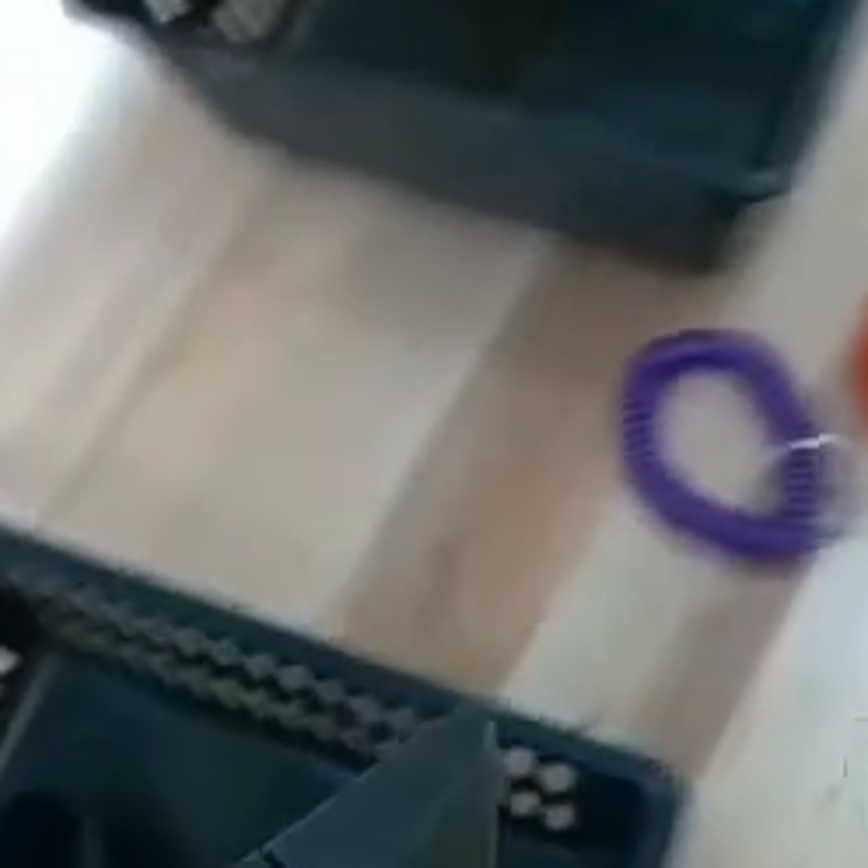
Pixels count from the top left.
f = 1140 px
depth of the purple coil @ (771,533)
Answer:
It's 233 mm away.
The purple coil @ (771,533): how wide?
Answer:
Around 39 mm, I'd say.
